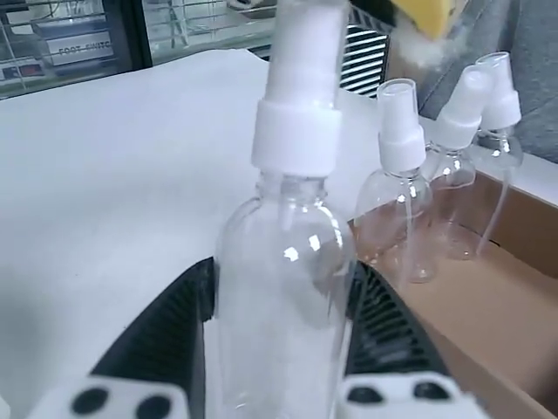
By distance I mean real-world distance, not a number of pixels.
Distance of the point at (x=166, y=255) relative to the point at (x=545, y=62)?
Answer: 0.442 metres
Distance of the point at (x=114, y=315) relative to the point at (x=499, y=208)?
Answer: 0.294 metres
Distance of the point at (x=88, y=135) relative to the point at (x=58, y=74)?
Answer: 0.362 metres
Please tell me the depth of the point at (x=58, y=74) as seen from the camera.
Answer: 0.725 metres
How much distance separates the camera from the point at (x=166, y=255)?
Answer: 0.322 metres
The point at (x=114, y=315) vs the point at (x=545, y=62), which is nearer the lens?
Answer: the point at (x=114, y=315)
